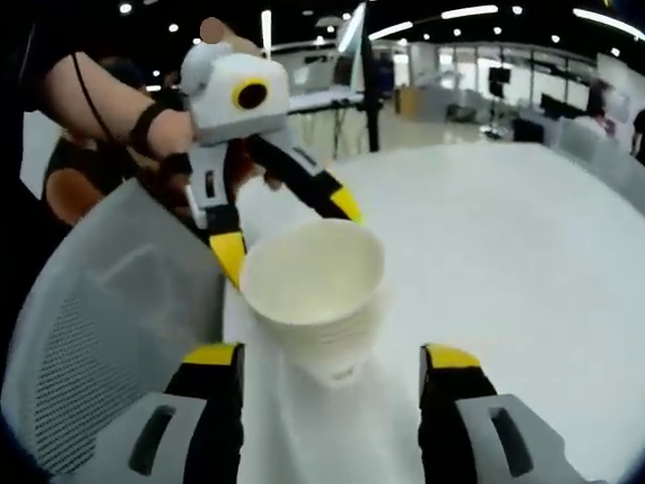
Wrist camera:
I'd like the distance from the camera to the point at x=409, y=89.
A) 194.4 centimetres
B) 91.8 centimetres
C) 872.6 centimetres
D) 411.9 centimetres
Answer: D
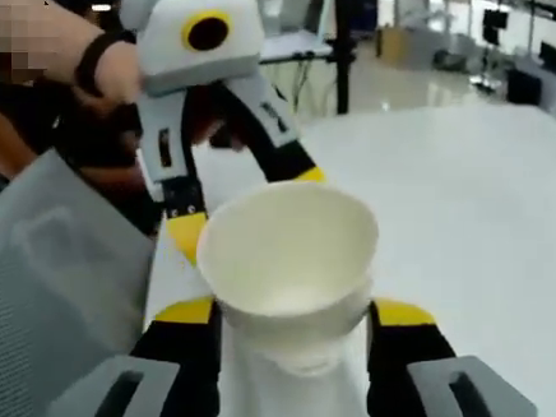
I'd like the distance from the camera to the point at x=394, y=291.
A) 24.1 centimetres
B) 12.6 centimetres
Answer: A
